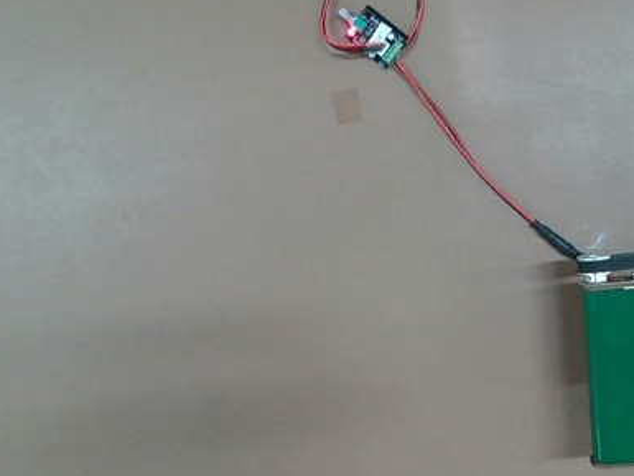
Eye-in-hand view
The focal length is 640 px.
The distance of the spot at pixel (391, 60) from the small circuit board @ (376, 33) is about 2.6 centimetres.
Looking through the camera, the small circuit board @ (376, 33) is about 57.0 centimetres away.
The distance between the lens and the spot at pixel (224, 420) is 62.6 centimetres.
